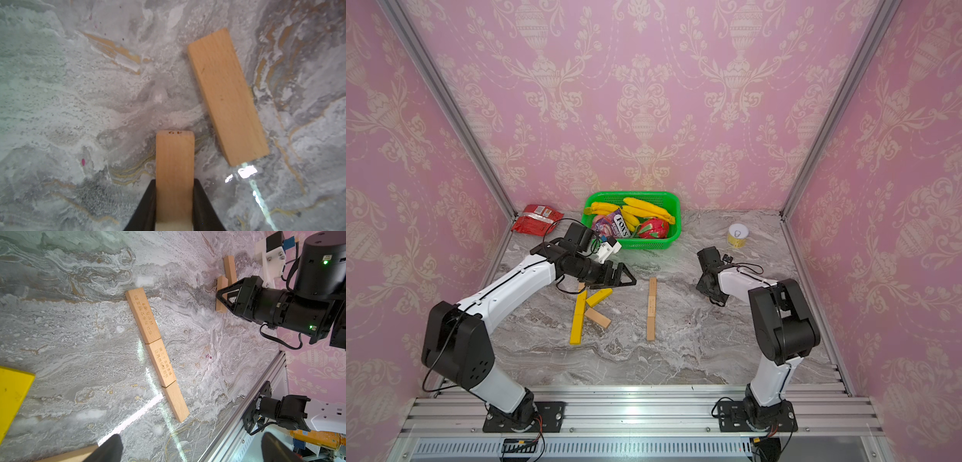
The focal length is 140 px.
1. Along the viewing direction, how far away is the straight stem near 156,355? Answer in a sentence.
Along the camera's viewing axis, the straight stem near 156,355 is 234 mm out.
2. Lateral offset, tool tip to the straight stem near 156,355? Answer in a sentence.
For the fingers to line up with the straight stem near 156,355, the hand should shift 56 mm to the left.
